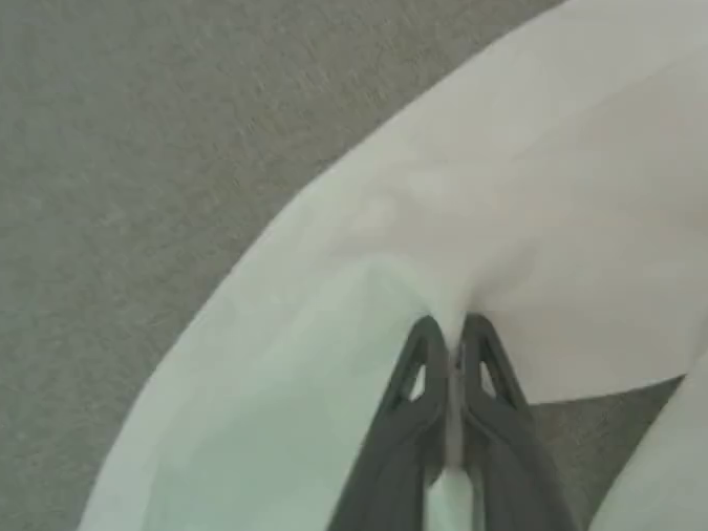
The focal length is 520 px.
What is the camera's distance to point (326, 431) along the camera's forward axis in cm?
13.2

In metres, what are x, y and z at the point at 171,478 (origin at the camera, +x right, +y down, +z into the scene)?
(-0.045, 0.054, 0.144)

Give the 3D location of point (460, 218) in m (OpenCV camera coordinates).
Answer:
(0.027, -0.012, 0.130)

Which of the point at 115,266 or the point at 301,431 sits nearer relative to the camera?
the point at 301,431

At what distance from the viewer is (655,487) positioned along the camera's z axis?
0.381 ft

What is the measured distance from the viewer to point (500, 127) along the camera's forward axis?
0.449ft

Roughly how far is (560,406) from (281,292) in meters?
0.08

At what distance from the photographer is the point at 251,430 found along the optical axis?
13.7 cm

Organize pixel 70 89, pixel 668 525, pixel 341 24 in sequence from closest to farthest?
pixel 668 525
pixel 341 24
pixel 70 89

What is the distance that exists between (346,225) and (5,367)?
11.5cm

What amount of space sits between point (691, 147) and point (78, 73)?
0.20 meters

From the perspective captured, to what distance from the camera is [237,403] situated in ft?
0.45

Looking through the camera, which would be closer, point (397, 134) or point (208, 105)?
point (397, 134)

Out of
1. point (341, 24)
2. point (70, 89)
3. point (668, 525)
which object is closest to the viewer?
point (668, 525)

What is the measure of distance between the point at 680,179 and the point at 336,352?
100mm

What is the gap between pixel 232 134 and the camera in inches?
6.59

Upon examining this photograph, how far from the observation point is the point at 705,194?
0.393 feet

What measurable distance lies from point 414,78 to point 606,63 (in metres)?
0.06

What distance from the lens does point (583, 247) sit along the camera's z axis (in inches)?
4.79

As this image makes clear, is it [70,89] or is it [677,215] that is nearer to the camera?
[677,215]

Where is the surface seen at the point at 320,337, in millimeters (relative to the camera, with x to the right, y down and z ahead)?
(-8, 18, 132)

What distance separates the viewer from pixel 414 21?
0.514 feet

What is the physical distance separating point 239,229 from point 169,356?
0.04 meters
